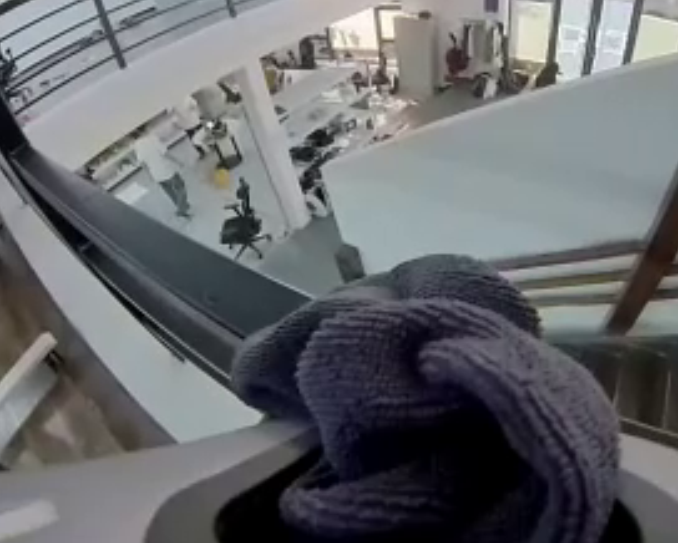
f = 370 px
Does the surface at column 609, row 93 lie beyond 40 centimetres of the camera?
Yes.

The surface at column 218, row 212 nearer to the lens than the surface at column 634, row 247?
No.

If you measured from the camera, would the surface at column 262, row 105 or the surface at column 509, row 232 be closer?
The surface at column 509, row 232.

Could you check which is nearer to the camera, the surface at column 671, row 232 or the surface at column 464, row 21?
The surface at column 671, row 232.

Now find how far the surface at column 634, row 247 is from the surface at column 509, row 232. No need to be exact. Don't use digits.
Sixty centimetres.

